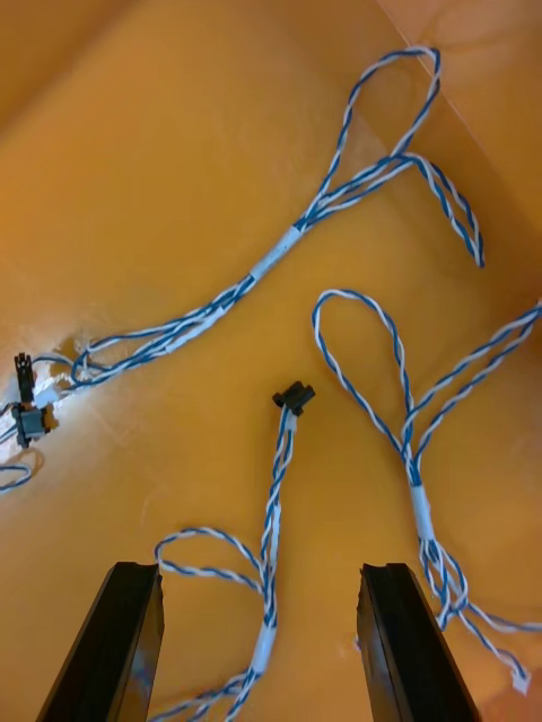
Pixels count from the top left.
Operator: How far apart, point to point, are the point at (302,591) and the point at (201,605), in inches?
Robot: 1.5 in
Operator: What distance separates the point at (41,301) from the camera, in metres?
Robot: 0.142 m
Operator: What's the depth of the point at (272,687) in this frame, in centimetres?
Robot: 16.9 cm
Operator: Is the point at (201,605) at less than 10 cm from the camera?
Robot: Nope
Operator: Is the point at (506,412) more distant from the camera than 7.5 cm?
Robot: Yep
